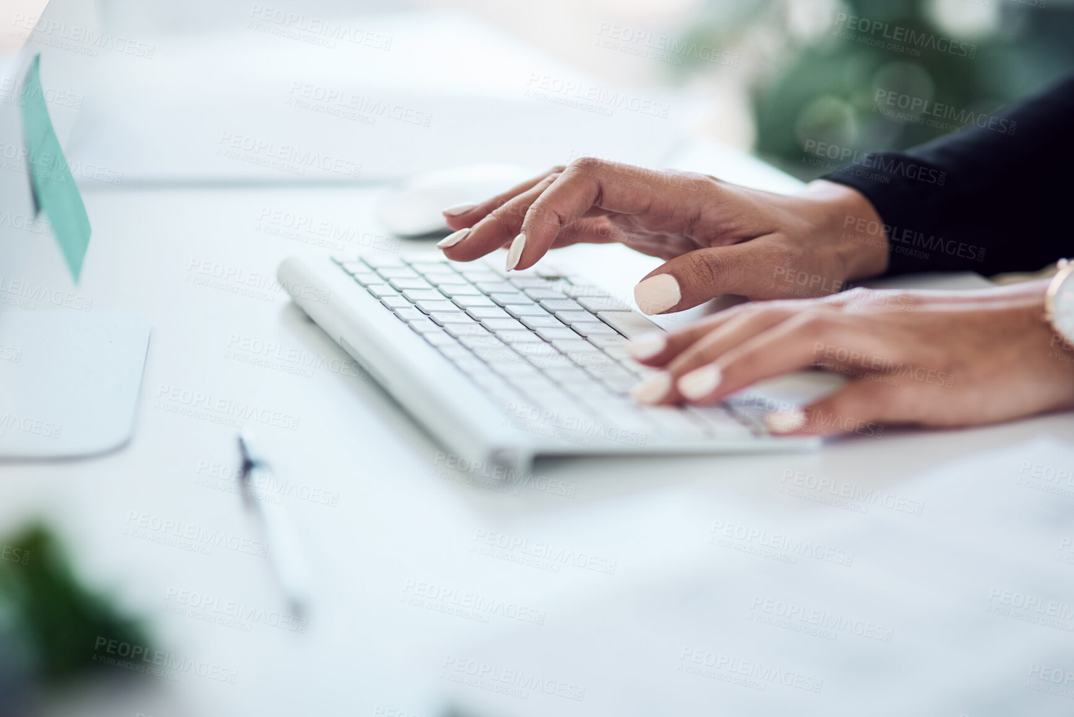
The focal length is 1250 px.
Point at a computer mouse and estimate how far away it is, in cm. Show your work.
Position in the image: (443, 195)
Edges: (379, 218), (536, 169)
Size in the image = √((536 - 379)² + (218 - 169)²) = 164 px
Physical size ≈ 8.0 cm
Distance from the camera = focal length × physical size / size in the image = 1250 × 8.0 / 164 = 61.0 cm
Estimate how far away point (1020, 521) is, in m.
0.40
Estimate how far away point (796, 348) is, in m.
0.42
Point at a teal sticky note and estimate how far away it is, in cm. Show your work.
Position in the image: (53, 175)
Edges: (33, 59), (76, 280)
Size in the image = √((76 - 33)² + (280 - 59)²) = 225 px
Physical size ≈ 7.9 cm
Distance from the camera = focal length × physical size / size in the image = 1250 × 7.9 / 225 = 43.9 cm
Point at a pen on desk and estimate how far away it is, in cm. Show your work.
Position in the image: (275, 529)
Edges: (241, 434), (303, 615)
Size in the image = √((303 - 241)² + (615 - 434)²) = 191 px
Physical size ≈ 5.6 cm
Distance from the camera = focal length × physical size / size in the image = 1250 × 5.6 / 191 = 36.6 cm
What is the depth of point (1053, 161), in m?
0.59
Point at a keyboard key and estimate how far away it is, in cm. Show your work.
Position in the image: (627, 323)
Edges: (597, 315), (661, 330)
Size in the image = √((661 - 597)² + (330 - 315)²) = 66 px
Physical size ≈ 2.5 cm
Distance from the camera = focal length × physical size / size in the image = 1250 × 2.5 / 66 = 47.3 cm
